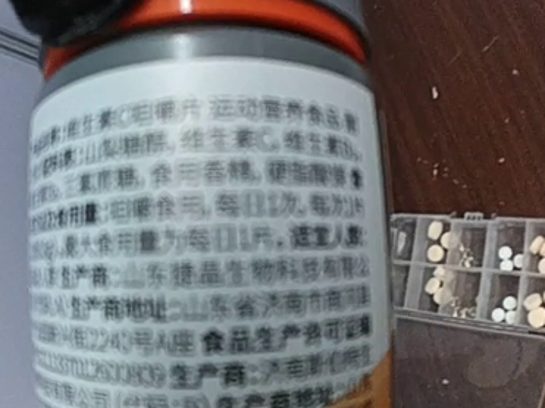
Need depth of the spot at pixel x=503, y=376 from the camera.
Approximately 27.2cm.
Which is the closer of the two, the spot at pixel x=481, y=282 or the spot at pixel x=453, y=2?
The spot at pixel x=481, y=282.
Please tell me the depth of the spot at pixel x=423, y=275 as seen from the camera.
Approximately 32.2cm.
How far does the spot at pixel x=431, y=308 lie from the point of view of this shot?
Approximately 31.3cm.
